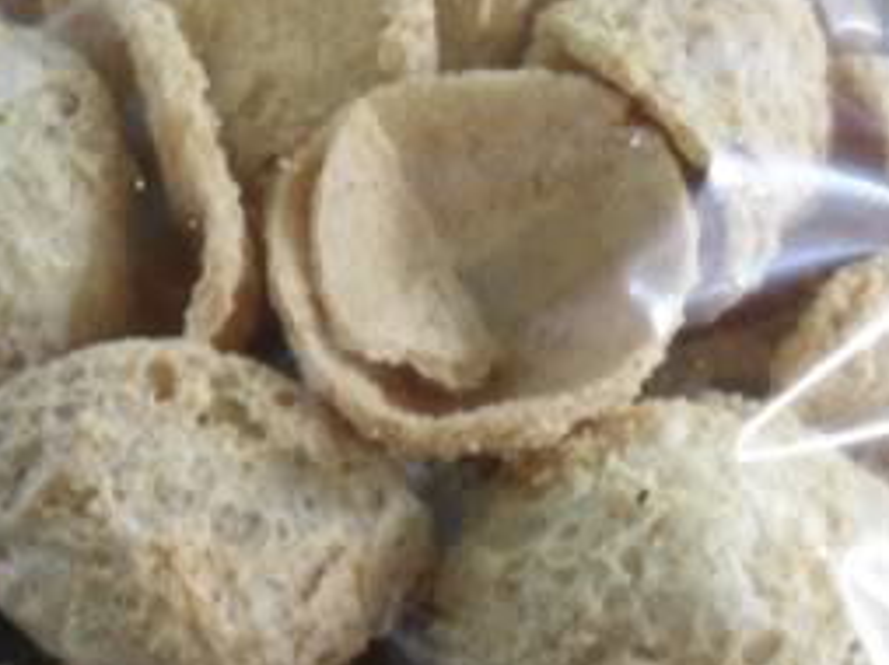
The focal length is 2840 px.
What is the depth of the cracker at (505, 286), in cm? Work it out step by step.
Opposite edges: (265, 263), (690, 263)
Actual size ≈ 4.7 cm
Size in the image = 690 − 265 = 425 px
Distance from the camera = focal length × actual size ÷ size in the image = 2840 × 4.7 ÷ 425 = 31.4 cm
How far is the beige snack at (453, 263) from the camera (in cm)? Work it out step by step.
Opposite edges: (266, 263), (691, 263)
Actual size ≈ 4.7 cm
Size in the image = 691 − 266 = 425 px
Distance from the camera = focal length × actual size ÷ size in the image = 2840 × 4.7 ÷ 425 = 31.4 cm
